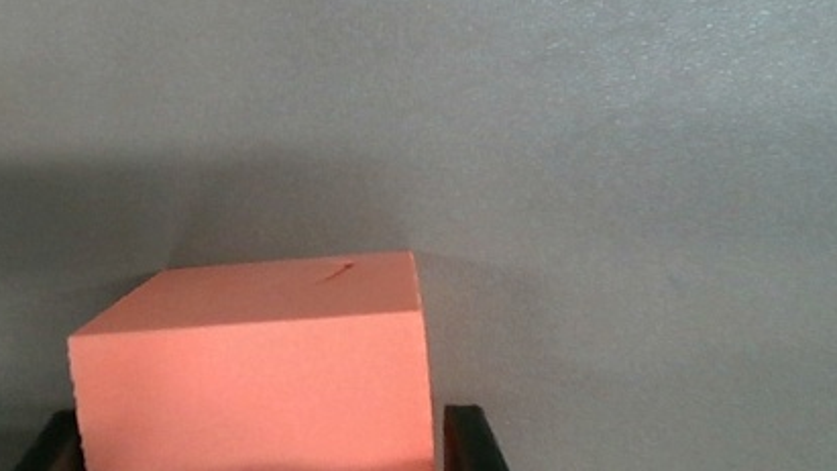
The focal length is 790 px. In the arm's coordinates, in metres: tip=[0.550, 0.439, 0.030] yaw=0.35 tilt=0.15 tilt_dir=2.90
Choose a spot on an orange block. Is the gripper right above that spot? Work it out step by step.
Orange block: pixel (255, 455)
Where the gripper would land: (268, 437)
Error right in the picture ≈ 0.004 m
Error up in the picture ≈ 0.008 m, ignoring height (the point only appears below the landing spot because of the viewpoint)
Picture right, in the arm's axes = (cos(yaw), sin(yaw)) = (cos(0.35), sin(0.35)) = (0.939, 0.343)
Picture up, in the arm's axes = (-sin(yaw), cos(yaw)) = (-0.343, 0.939)
Move = error right × picture right + error up × picture up = 0.004 × (0.939, 0.343) + 0.008 × (-0.343, 0.939) = (0.001, 0.009) m
Target = tip + move = (0.550, 0.439) + (0.001, 0.009) = (0.551, 0.448) m
Length of the move = √(0.001² + 0.009²) = 0.009 m
Lined up (within 0.02 m)? 0.009 < 0.02, so yes
